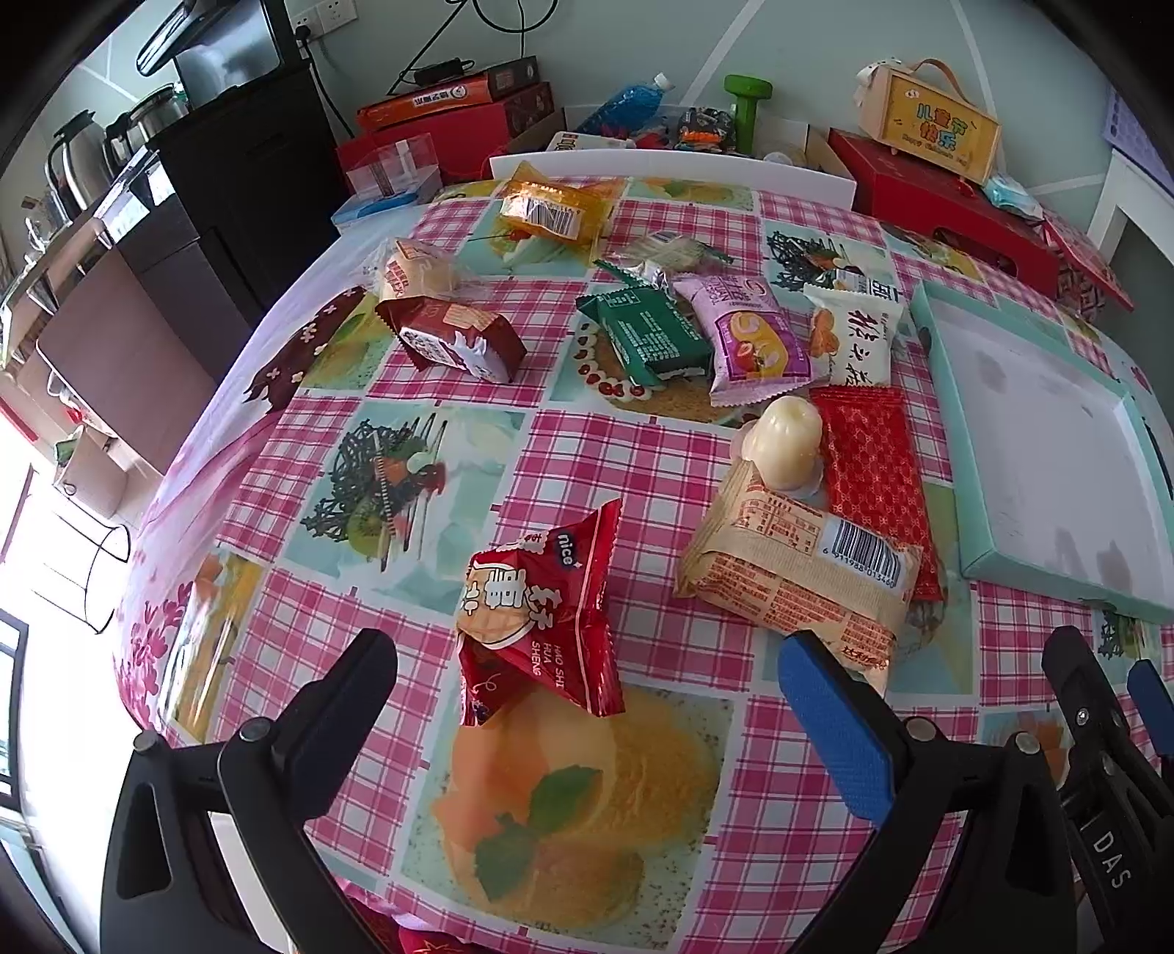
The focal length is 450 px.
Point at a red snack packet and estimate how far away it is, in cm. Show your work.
Location: (532, 617)
Opposite edges: (456, 613), (602, 611)
Apparent size = √((602 - 456)² + (613 - 611)²) = 146 px
True size ≈ 4.7 cm
Distance from the camera = focal length · true size / apparent size = 450 · 4.7 / 146 = 14.5 cm
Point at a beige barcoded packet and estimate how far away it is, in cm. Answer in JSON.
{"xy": [768, 558], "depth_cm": 15.5}
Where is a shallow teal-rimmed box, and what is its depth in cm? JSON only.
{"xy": [963, 461], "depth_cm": 18.0}
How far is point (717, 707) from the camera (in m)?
0.16
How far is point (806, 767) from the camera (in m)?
0.14
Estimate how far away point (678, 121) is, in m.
0.48
